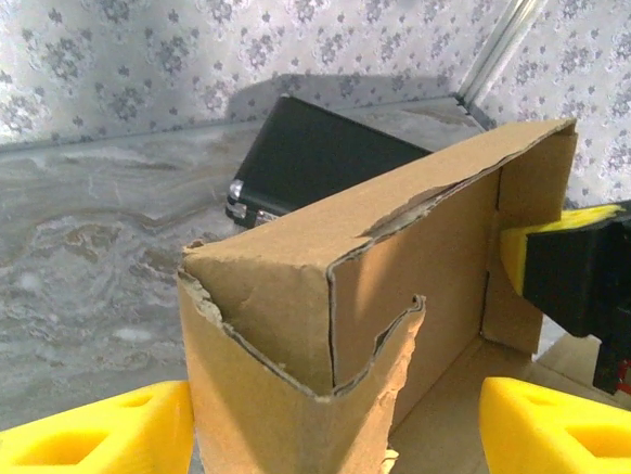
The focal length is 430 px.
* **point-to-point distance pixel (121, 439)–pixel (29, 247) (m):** 0.445
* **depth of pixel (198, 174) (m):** 0.547
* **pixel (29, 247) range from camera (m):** 0.431
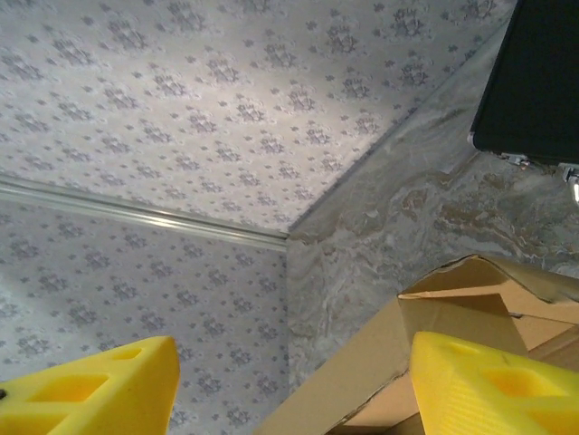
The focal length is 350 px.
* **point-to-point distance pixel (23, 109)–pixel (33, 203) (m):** 0.249
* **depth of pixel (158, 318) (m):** 0.739
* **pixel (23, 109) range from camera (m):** 0.564
